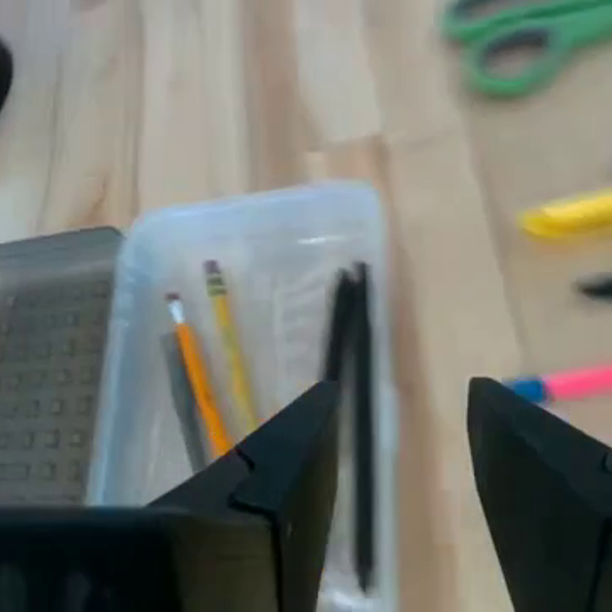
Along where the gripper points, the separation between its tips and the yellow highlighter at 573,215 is 145mm.
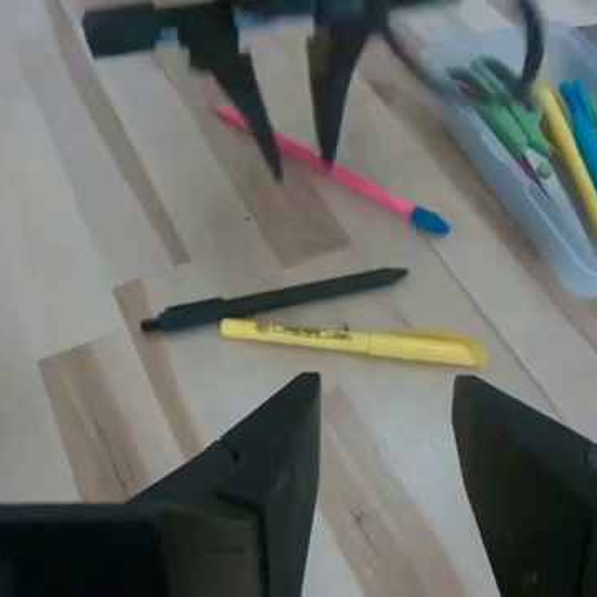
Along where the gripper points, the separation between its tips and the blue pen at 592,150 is 279mm.
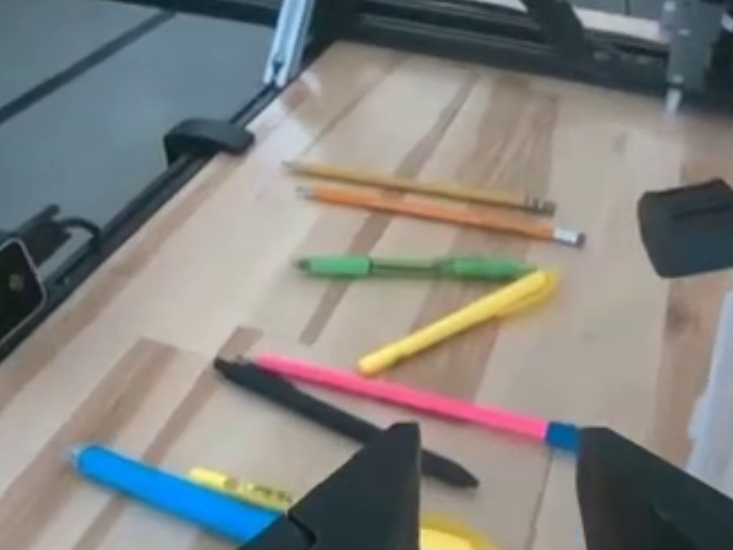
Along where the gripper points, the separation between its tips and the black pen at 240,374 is 235mm.
